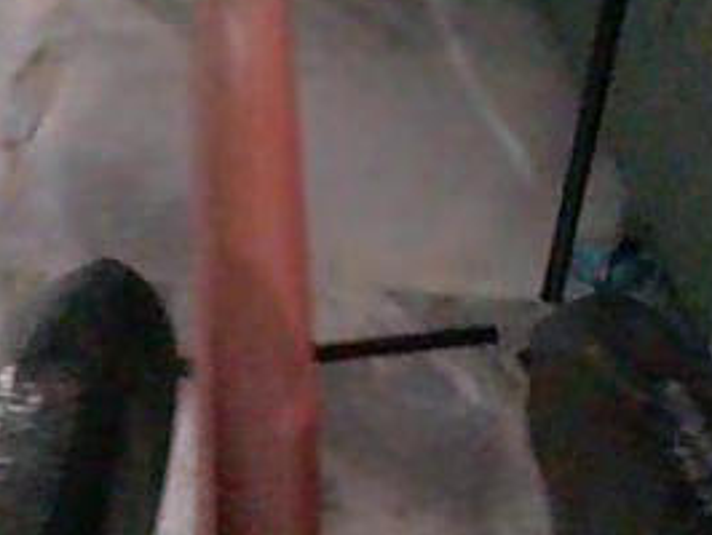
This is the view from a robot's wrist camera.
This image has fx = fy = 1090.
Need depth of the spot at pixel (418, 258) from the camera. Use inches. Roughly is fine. 40
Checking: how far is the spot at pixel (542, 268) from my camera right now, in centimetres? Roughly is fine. 102
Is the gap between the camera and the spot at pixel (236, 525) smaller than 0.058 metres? Nope.
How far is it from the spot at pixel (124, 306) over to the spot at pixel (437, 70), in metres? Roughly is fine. 1.06
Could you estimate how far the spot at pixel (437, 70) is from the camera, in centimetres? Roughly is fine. 114
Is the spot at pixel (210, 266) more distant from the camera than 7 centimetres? Yep.
